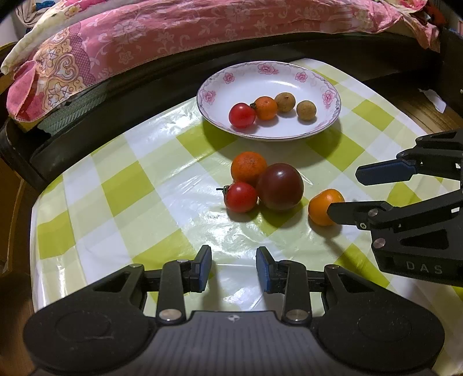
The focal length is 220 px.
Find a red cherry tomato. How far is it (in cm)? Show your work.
Pixel: (242, 115)
Opposite edges: (230, 110), (254, 122)
Apparent span = sqrt((254 - 230)^2 + (122 - 110)^2) = 27 px
Real span ≈ 3.0 cm
Distance = focal length * real span / apparent span = 220 * 3.0 / 27 = 24.4 cm
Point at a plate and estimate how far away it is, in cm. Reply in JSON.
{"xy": [245, 81], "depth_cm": 29.0}
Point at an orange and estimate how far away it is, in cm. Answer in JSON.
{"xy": [319, 204], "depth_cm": 17.1}
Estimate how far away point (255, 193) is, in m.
0.185
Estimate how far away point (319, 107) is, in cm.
24.8
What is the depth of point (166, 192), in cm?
21.5
